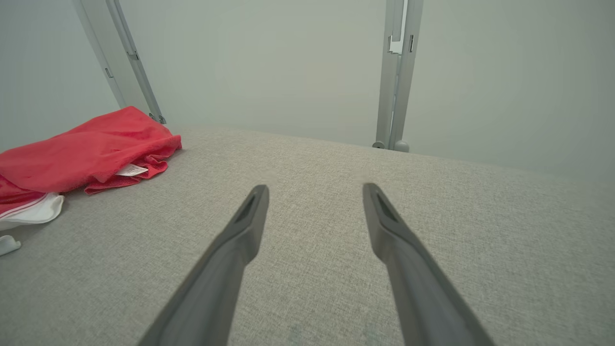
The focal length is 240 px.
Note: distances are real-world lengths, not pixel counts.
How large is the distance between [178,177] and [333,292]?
267 mm

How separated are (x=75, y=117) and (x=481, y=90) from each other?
1276 mm

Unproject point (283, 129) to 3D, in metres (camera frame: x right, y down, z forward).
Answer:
(-0.080, -0.146, 0.815)

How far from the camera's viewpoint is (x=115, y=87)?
37.02 inches

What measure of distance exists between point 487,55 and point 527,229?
0.44 metres

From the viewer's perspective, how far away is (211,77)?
2.776ft

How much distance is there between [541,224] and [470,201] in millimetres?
60

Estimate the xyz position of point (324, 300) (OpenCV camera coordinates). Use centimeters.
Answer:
(1.2, 9.2, 17.0)

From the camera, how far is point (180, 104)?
3.288 ft

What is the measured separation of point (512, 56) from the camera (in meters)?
0.46

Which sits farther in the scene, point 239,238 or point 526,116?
point 526,116

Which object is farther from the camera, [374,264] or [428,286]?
[374,264]

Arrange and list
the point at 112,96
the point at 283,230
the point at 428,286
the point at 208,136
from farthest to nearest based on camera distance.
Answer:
the point at 112,96 → the point at 208,136 → the point at 283,230 → the point at 428,286

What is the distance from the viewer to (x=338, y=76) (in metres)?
0.64

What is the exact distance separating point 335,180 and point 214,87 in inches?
29.70

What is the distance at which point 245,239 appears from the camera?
0.08 metres

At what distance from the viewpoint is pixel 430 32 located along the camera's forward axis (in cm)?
50.8

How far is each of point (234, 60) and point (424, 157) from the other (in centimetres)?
66.7

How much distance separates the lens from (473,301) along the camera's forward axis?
161 millimetres

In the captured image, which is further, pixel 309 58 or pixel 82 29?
pixel 82 29

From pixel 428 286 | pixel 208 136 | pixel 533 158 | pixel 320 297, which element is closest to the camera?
pixel 428 286

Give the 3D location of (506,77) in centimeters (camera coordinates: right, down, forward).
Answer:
(41.7, -20.0, 48.6)

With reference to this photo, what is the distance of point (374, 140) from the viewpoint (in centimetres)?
68.6
